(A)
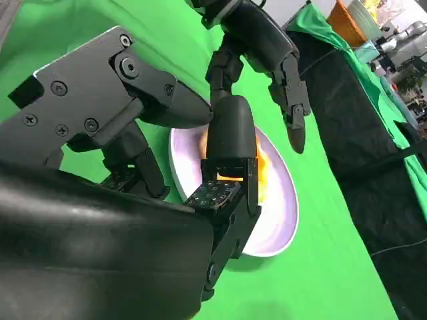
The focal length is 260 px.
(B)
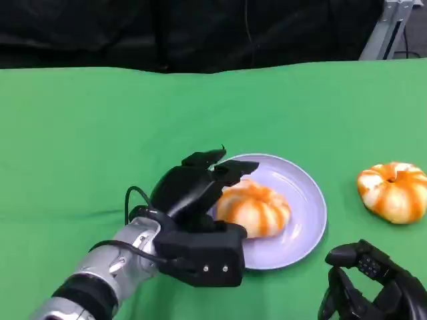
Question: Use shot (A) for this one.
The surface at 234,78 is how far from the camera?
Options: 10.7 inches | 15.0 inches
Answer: 10.7 inches

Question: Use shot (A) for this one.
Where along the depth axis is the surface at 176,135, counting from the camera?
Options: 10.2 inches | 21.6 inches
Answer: 10.2 inches

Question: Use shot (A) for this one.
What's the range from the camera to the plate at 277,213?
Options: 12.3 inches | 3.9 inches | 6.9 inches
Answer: 12.3 inches

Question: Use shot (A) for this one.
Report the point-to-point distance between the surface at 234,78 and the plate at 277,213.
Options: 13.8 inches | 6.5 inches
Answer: 6.5 inches

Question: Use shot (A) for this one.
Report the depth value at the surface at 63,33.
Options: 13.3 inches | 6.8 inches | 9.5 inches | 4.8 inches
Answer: 9.5 inches

